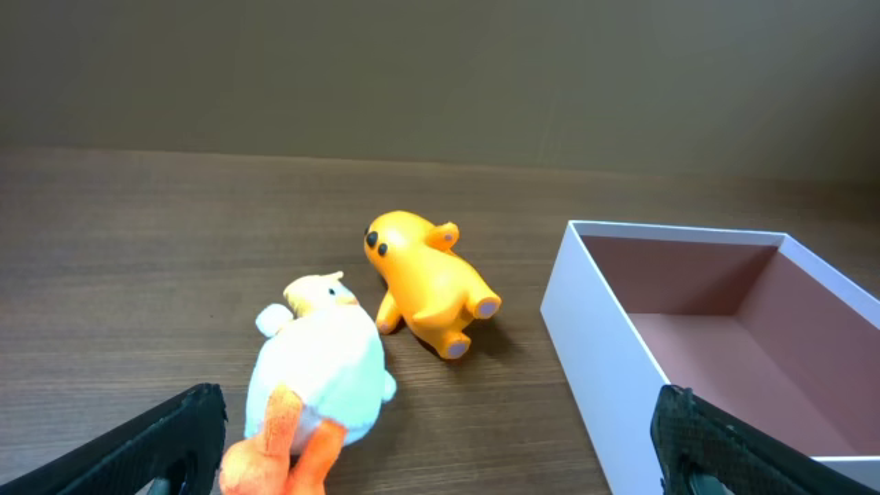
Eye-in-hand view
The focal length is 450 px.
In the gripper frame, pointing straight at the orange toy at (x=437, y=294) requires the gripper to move down.
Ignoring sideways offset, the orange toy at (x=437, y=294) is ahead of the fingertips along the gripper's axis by 7.5 inches.
